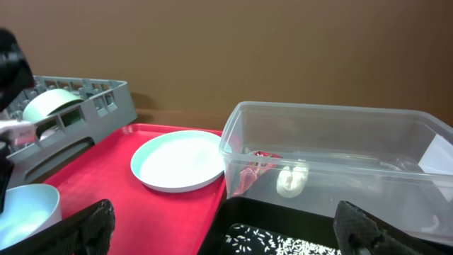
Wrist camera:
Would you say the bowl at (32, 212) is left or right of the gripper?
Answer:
left
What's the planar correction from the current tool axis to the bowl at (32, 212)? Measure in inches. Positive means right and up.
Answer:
[-10, -7]
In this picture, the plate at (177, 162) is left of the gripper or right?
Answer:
left
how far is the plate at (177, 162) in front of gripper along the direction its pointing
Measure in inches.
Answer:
12
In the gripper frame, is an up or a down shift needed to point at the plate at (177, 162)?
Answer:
down
